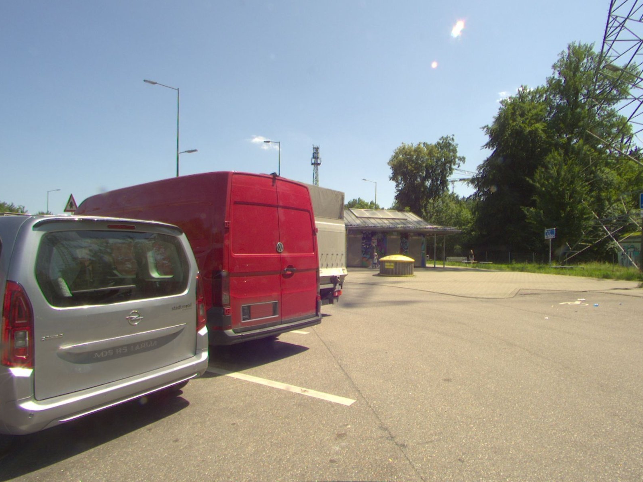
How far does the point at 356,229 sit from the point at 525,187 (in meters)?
30.6

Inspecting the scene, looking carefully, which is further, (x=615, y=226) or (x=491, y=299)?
(x=615, y=226)

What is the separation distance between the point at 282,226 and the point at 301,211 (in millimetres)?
518

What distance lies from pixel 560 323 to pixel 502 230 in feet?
159

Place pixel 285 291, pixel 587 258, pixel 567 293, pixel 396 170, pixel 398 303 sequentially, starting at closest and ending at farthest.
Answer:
1. pixel 285 291
2. pixel 398 303
3. pixel 567 293
4. pixel 587 258
5. pixel 396 170

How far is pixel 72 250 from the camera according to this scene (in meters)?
3.34

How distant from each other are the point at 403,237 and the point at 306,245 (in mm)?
24578

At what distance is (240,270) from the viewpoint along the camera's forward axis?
16.6ft

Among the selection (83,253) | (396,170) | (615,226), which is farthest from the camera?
(396,170)

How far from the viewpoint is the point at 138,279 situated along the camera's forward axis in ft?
11.9

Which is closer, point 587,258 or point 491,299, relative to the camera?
point 491,299

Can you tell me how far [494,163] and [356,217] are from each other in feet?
93.4

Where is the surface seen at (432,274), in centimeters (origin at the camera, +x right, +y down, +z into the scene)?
(659, 188, 2302)

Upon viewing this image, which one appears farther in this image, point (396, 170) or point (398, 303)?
point (396, 170)

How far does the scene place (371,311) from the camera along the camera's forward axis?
392 inches

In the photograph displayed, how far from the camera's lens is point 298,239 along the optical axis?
5.90m

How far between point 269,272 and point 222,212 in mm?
990

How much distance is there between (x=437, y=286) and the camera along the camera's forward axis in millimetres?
16514

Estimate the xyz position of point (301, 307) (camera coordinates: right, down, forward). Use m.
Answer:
(-0.30, 0.95, 5.86)

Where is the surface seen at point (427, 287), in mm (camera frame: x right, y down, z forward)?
(4429, 1865, 16213)

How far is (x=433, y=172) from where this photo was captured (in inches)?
2456

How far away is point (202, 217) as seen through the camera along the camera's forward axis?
5291mm

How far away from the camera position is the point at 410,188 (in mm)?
63983
